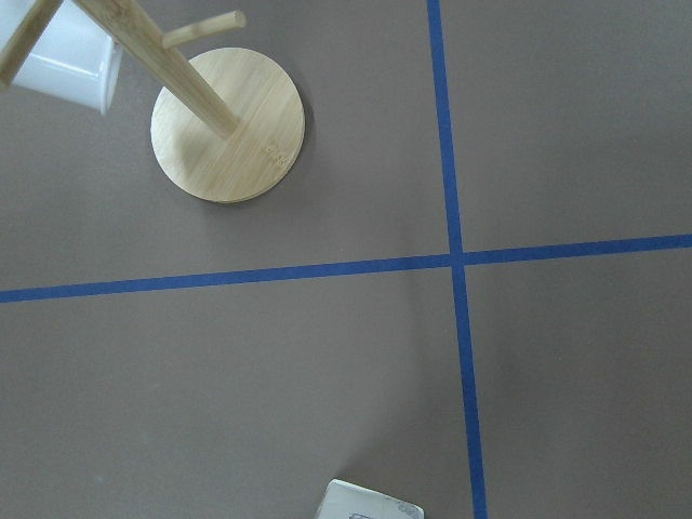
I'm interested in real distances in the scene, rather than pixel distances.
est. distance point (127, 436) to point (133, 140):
24.6cm.
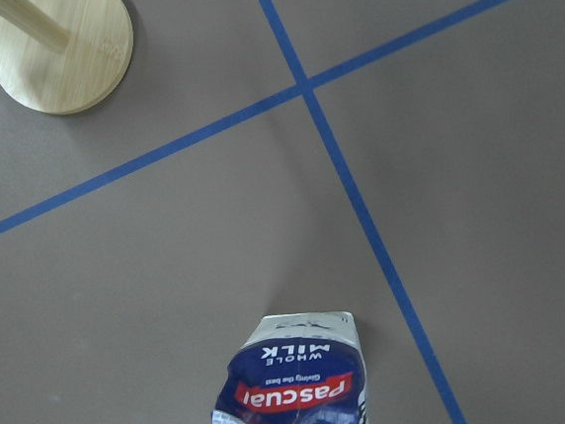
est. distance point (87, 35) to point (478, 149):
33.7cm.
